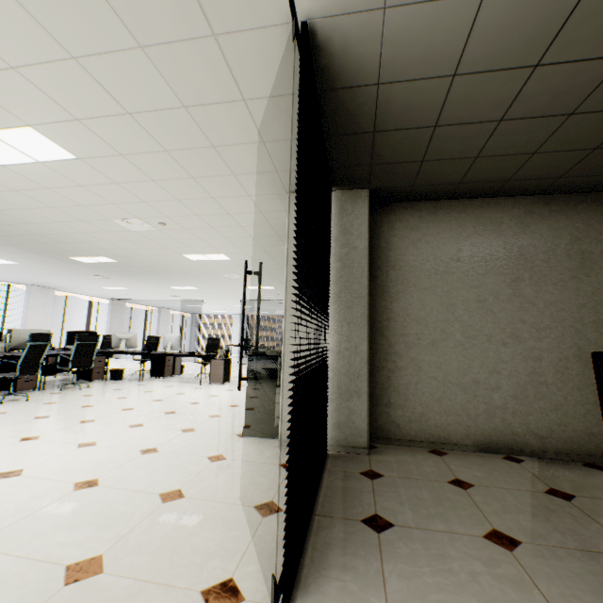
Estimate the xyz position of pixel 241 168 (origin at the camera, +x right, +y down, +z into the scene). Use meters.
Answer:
(-0.64, -1.43, 3.24)

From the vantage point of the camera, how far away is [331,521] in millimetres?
2002

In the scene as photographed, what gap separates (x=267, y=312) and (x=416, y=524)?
18961 millimetres

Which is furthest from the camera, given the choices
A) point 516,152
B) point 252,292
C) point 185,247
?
point 252,292

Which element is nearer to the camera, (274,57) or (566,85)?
(274,57)

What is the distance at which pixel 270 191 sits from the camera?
3.74 m

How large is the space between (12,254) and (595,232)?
10.9 meters

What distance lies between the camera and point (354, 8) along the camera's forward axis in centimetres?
165

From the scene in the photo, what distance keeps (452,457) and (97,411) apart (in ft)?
16.4

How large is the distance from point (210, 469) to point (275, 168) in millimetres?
3041

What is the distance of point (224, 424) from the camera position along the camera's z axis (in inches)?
164

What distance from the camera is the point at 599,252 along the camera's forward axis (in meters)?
3.44

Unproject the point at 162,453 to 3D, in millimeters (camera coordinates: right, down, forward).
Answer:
(-1416, 1551, 3072)

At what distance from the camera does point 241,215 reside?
14.7 feet

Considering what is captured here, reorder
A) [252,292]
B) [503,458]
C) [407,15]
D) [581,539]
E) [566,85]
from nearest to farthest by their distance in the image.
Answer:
[407,15], [581,539], [566,85], [503,458], [252,292]

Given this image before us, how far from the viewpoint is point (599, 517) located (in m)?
2.14

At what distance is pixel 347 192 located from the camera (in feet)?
12.0

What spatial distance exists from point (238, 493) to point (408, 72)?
328 cm

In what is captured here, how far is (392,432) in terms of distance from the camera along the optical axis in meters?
3.58

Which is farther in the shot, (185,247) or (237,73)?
(185,247)

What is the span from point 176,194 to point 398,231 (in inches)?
114

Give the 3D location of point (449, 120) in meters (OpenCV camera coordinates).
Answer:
(1.21, -1.48, 2.46)

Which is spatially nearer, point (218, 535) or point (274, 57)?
point (218, 535)
